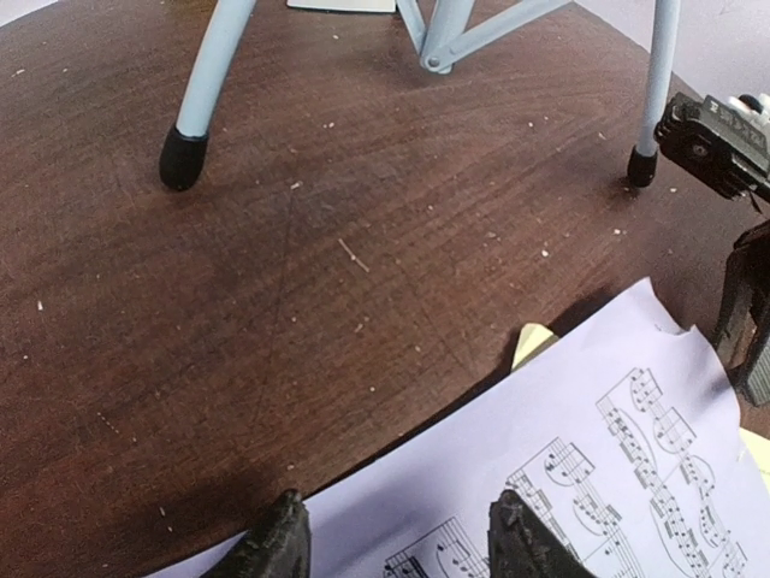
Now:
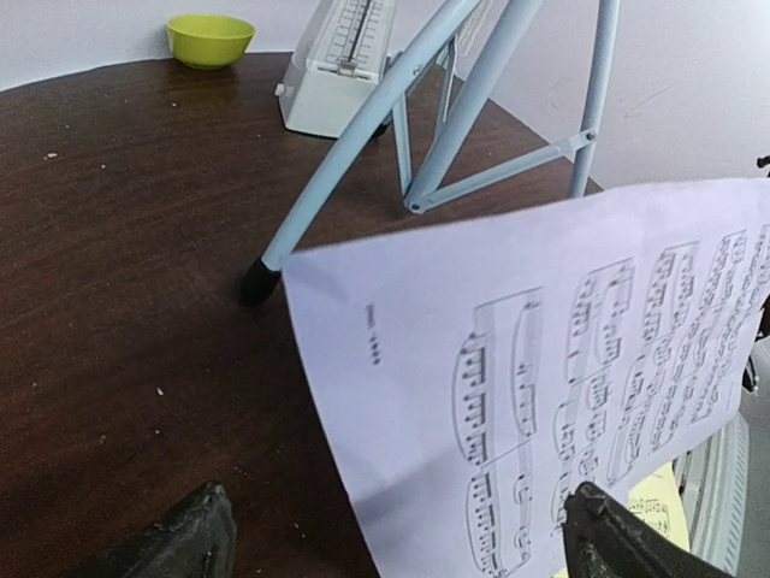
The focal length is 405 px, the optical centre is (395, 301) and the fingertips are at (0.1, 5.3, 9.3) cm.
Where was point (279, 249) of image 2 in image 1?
[195, 109]
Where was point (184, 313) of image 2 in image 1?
[93, 208]
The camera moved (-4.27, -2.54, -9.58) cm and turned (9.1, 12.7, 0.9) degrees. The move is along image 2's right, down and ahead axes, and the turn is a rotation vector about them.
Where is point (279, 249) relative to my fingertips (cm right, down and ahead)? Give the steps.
Same point in image 1: (195, 109)
Lens distortion: too large to triangulate
Depth ≈ 21.5 cm
Right of the camera = (x − centre x) × depth ÷ focal length = (279 − 395) × 21.5 ÷ 405 = -6.2 cm
Down from the camera = (y − centre y) × depth ÷ focal length = (249 − 301) × 21.5 ÷ 405 = -2.8 cm
Offset = (right, down, depth) − fingertips = (-6.2, -2.8, 21.5) − (0.1, 5.3, 9.3) = (-6.3, -8.1, 12.2) cm
Is that point where the fingertips would close? no
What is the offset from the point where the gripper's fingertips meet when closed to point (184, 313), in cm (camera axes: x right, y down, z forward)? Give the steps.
Same point in image 1: (93, 208)
Lens distortion: too large to triangulate
Depth ≈ 21.0 cm
Right of the camera ≈ -12.0 cm
Down from the camera ≈ 0.7 cm
Offset = (right, down, depth) − fingertips = (-12.0, 0.7, 21.0) − (0.1, 5.3, 9.3) = (-12.1, -4.6, 11.7) cm
Is that point where the fingertips would close? no
